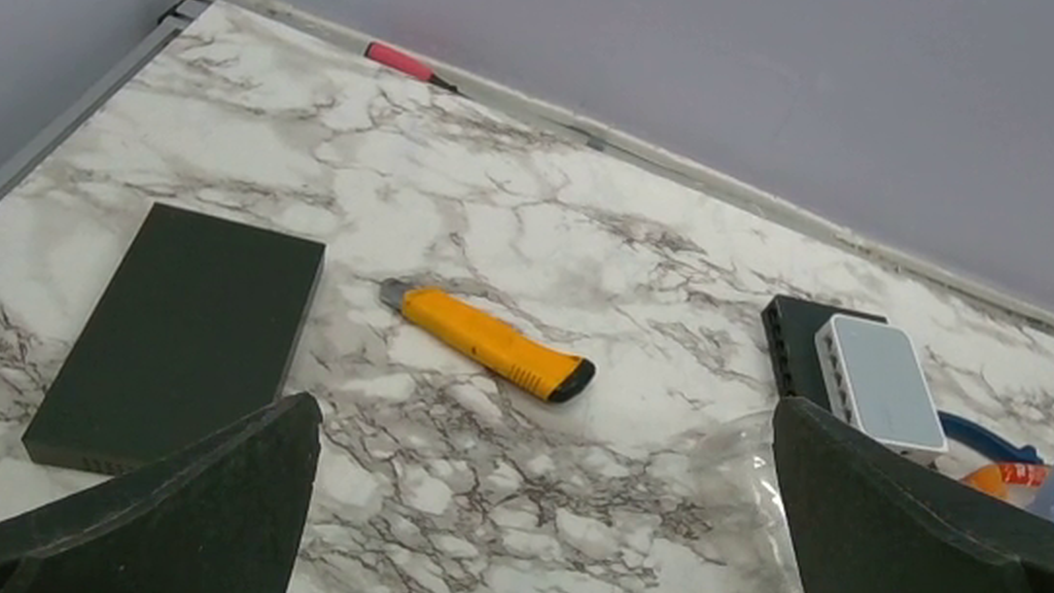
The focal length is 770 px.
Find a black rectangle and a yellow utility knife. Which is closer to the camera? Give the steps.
Black rectangle: pixel (187, 343), depth: about 39.9 cm
Yellow utility knife: pixel (549, 376), depth: about 46.3 cm
Comparison: 39.9 < 46.3
Closer to the camera: black rectangle
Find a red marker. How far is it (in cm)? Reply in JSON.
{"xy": [386, 55], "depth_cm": 63.1}
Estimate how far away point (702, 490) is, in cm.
47.9
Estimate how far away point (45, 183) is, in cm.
45.5
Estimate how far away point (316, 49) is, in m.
0.61
